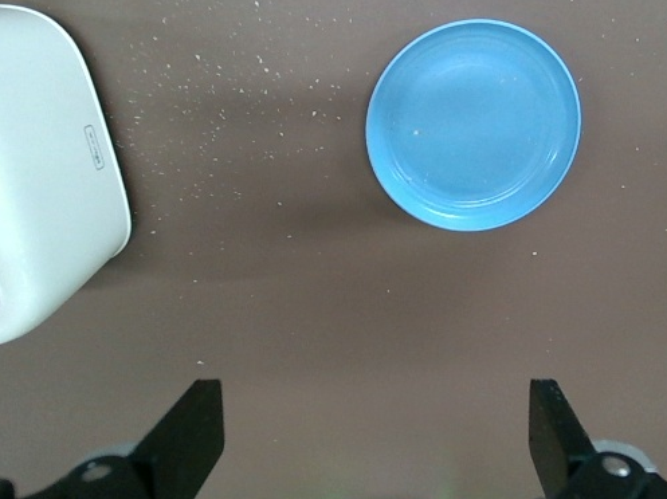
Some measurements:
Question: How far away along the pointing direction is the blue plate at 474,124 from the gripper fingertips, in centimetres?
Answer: 33.9

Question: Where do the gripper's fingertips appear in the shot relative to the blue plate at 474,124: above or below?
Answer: below

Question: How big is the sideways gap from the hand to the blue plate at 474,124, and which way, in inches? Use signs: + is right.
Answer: +2.7

